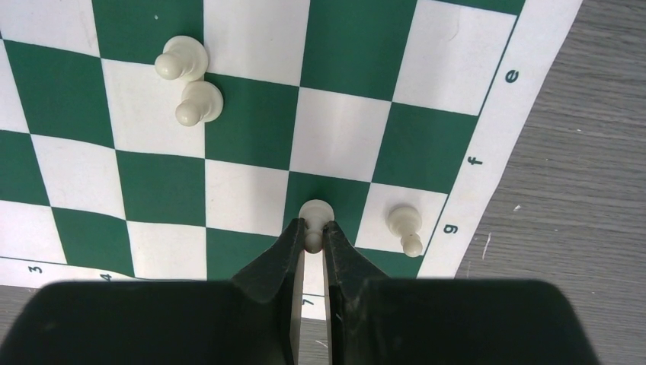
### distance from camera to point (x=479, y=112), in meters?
~0.133 meters

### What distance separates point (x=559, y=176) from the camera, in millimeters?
~148 millimeters

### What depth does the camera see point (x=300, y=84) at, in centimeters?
~12.8 centimeters

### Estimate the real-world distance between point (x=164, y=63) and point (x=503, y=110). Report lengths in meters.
~0.127 meters

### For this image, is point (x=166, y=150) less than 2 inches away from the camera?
no

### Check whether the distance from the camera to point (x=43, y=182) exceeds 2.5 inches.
yes

